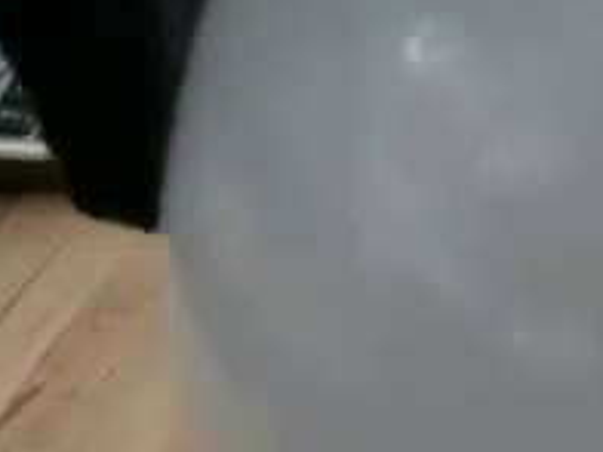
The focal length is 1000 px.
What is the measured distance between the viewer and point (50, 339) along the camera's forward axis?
0.711 feet

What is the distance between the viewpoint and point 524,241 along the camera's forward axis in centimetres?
4.8

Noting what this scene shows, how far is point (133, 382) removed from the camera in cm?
20.3

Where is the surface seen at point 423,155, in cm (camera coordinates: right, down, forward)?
(0.6, -0.4, 5.1)

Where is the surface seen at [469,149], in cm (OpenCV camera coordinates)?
(0.8, -0.4, 5.0)

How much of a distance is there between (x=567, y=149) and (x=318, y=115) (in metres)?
0.014

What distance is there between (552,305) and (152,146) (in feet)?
0.089

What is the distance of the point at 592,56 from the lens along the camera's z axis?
0.047 metres

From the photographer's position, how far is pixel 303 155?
0.056 metres

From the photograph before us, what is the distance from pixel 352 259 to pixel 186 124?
1.5 centimetres

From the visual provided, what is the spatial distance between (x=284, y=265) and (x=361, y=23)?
1.3 cm

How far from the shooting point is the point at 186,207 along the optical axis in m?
0.062

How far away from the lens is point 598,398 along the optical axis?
0.047 metres

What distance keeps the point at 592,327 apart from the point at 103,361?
0.566ft

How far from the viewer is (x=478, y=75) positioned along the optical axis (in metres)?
0.050

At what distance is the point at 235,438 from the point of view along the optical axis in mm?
61

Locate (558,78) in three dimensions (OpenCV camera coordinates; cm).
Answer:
(1.2, -0.7, 4.8)
